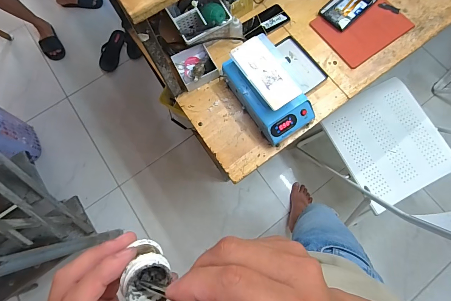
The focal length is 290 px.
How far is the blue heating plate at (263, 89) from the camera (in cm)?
75.5
